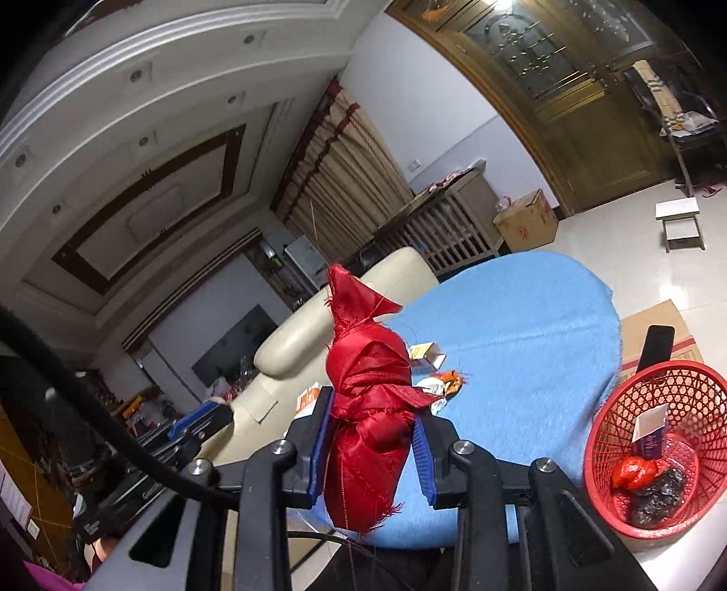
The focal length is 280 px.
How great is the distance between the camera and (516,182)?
6.943ft

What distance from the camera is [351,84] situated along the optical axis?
90.64 inches

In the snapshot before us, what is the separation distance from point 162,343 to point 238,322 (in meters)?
1.41

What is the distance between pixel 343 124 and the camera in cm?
267.5

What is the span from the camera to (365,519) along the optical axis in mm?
95

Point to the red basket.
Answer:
(604, 454)

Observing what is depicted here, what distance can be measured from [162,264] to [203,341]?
56.84 inches

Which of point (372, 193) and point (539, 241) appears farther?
point (372, 193)

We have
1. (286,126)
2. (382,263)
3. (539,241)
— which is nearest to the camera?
(382,263)

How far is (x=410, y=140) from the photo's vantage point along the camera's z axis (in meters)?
2.50

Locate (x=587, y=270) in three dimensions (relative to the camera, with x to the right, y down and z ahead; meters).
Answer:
(0.439, -0.100, 0.427)

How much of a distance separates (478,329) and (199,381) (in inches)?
178.86

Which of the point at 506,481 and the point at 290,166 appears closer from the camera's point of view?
the point at 506,481

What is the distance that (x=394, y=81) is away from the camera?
204.5 centimetres

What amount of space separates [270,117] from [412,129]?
1752mm

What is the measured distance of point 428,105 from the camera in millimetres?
2074

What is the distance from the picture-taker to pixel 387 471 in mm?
100

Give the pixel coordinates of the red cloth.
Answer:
(368, 410)

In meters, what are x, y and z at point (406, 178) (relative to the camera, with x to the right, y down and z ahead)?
(0.440, -1.625, 2.899)
